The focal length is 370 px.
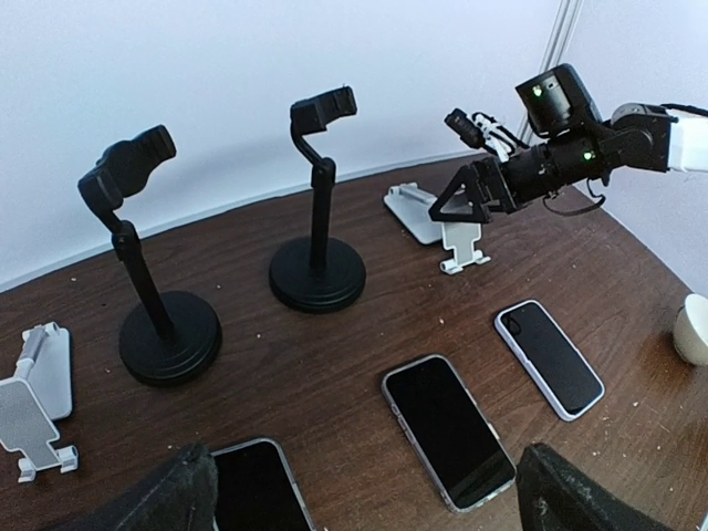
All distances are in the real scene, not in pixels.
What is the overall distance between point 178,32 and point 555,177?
0.453m

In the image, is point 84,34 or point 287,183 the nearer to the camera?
point 84,34

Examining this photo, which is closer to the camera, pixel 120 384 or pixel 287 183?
pixel 120 384

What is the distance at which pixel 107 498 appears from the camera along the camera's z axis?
22.9 cm

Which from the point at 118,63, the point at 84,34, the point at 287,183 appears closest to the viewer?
the point at 84,34

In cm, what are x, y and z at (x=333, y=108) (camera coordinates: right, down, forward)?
(-2.6, -14.2, 29.3)

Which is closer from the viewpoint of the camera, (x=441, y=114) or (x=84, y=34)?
(x=84, y=34)

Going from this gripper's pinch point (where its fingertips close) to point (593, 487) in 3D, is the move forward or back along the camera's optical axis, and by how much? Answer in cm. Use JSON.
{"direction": "back", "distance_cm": 3.0}

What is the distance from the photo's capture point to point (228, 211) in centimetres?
49.8

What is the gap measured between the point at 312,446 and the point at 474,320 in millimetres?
231

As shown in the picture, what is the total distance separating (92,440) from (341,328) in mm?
281

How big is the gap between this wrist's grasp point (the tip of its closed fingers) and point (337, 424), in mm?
238

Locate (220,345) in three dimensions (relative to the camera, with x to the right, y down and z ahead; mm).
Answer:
(-144, 70, 352)

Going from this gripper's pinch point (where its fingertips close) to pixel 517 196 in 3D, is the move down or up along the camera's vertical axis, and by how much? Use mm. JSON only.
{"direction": "up", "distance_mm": 142}

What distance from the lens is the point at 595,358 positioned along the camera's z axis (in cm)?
39.6

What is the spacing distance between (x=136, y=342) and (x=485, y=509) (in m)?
0.365

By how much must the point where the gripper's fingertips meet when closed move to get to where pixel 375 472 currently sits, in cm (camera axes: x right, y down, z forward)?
(0.9, 11.5, 19.6)

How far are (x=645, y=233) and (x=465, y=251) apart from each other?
46.9 centimetres

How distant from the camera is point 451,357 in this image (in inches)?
14.93

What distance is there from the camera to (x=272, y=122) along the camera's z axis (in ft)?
1.578

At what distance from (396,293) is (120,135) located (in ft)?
1.292

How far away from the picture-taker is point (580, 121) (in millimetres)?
314

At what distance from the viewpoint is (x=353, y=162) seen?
24.00 inches

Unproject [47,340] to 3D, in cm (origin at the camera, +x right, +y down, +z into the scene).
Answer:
(-34.3, 6.9, 29.8)

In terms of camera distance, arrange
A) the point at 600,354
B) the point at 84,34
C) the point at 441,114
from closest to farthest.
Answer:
the point at 84,34 < the point at 600,354 < the point at 441,114

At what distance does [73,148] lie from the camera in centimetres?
33.8

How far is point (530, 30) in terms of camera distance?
597 millimetres
